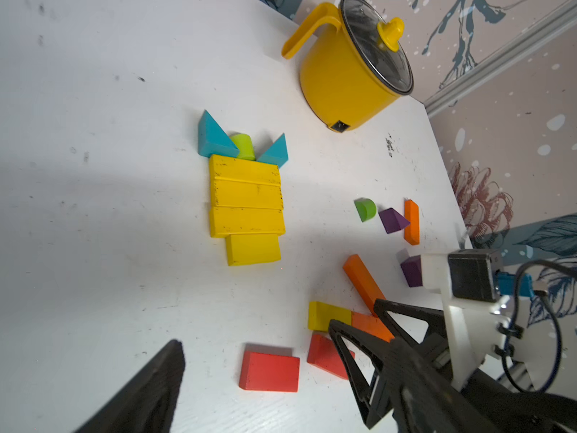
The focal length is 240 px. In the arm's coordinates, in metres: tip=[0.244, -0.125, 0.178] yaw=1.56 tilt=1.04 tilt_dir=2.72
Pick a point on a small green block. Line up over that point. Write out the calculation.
Small green block: pixel (366, 206)
Spot straight below the gripper: (181, 342)
Gap right in the picture ≈ 0.262 m
Gap up in the picture ≈ 0.190 m
Picture right, in the arm's axes = (cos(yaw), sin(yaw)) = (cos(1.56), sin(1.56)) = (0.011, 1.000)
Picture up, in the arm's axes = (-sin(yaw), cos(yaw)) = (-1.000, 0.011)
Move = gap right × picture right + gap up × picture up = 0.262 × (0.011, 1.000) + 0.190 × (-1.000, 0.011) = (-0.187, 0.264) m
New position = tip + move = (0.244, -0.125) + (-0.187, 0.264) = (0.057, 0.139) m
Distance to move = √((-0.187)² + 0.264²) = 0.324 m
Already lined up (within 0.02 m)? 0.324 ≥ 0.02, so no
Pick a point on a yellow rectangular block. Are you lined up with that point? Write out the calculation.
Yellow rectangular block: pixel (229, 220)
Spot straight below the gripper: (181, 342)
Gap right in the picture ≈ 0.027 m
Gap up in the picture ≈ 0.111 m
Picture right, in the arm's axes = (cos(yaw), sin(yaw)) = (cos(1.56), sin(1.56)) = (0.011, 1.000)
Picture up, in the arm's axes = (-sin(yaw), cos(yaw)) = (-1.000, 0.011)
Move = gap right × picture right + gap up × picture up = 0.027 × (0.011, 1.000) + 0.111 × (-1.000, 0.011) = (-0.111, 0.028) m
New position = tip + move = (0.244, -0.125) + (-0.111, 0.028) = (0.133, -0.097) m
Distance to move = √((-0.111)² + 0.028²) = 0.114 m
Lined up (within 0.02 m)? 0.114 ≥ 0.02, so no
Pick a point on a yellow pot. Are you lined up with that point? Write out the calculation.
Yellow pot: pixel (356, 75)
Spot straight below the gripper: (181, 342)
Gap right in the picture ≈ 0.164 m
Gap up in the picture ≈ 0.328 m
Picture right, in the arm's axes = (cos(yaw), sin(yaw)) = (cos(1.56), sin(1.56)) = (0.011, 1.000)
Picture up, in the arm's axes = (-sin(yaw), cos(yaw)) = (-1.000, 0.011)
Move = gap right × picture right + gap up × picture up = 0.164 × (0.011, 1.000) + 0.328 × (-1.000, 0.011) = (-0.326, 0.168) m
New position = tip + move = (0.244, -0.125) + (-0.326, 0.168) = (-0.082, 0.043) m
Distance to move = √((-0.326)² + 0.168²) = 0.367 m
Lined up (within 0.02 m)? 0.367 ≥ 0.02, so no
